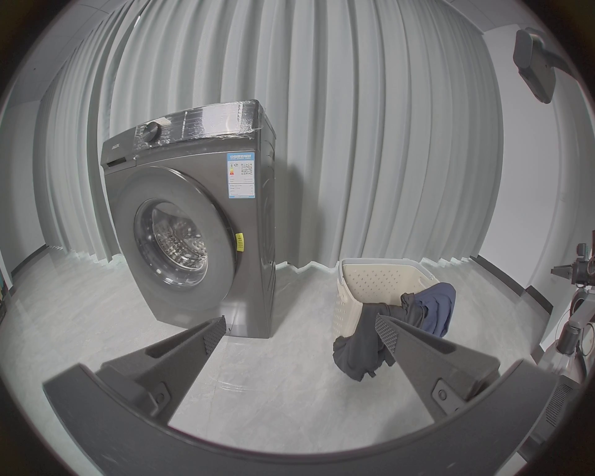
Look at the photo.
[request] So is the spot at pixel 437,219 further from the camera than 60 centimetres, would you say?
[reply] yes
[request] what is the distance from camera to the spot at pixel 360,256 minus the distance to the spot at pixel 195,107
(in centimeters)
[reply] by 84.3 centimetres
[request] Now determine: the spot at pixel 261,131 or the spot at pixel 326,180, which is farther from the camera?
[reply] the spot at pixel 326,180
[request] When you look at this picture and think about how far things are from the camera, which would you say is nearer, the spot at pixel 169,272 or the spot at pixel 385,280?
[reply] That's the spot at pixel 169,272.
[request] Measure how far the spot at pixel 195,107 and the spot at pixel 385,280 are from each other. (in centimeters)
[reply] Just about 90.7 centimetres.
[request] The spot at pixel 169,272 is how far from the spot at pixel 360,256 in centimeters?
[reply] The distance is about 113.1 centimetres.
